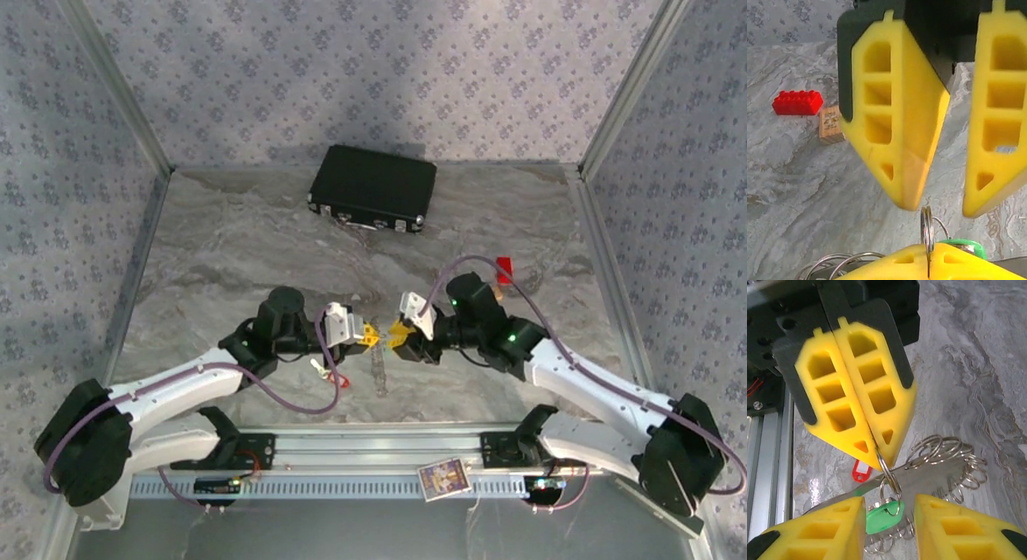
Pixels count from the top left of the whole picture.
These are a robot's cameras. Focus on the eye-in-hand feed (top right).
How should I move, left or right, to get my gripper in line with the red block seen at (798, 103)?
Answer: left
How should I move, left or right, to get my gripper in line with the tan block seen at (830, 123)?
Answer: left
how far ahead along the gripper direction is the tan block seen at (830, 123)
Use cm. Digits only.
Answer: 30.6
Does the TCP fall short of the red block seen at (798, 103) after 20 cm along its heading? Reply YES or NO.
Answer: YES
